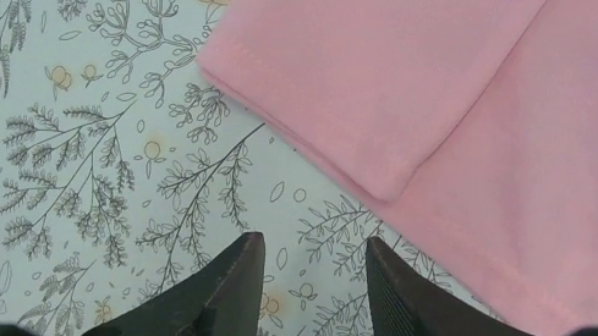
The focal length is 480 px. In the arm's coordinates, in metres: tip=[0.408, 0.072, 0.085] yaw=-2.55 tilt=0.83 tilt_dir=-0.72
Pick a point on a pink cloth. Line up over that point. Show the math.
Pink cloth: at (489, 60)
Going straight down, the gripper lands at: (354, 216)
Offset right in the image ≈ 0.056 m
Offset up in the image ≈ 0.067 m
Image right, in the arm's axes = (cos(yaw), sin(yaw)) = (cos(-2.55), sin(-2.55)) = (-0.830, -0.558)
Image up, in the arm's axes = (-sin(yaw), cos(yaw)) = (0.558, -0.830)
Move = offset right × image right + offset up × image up = 0.056 × (-0.830, -0.558) + 0.067 × (0.558, -0.830) = (-0.009, -0.087) m
Target = tip + move = (0.408, 0.072) + (-0.009, -0.087) = (0.399, -0.015) m
Distance to move = √((-0.009)² + (-0.087)²) = 0.087 m
Lined up before moving (within 0.02 m)? 0.087 ≥ 0.02, so no
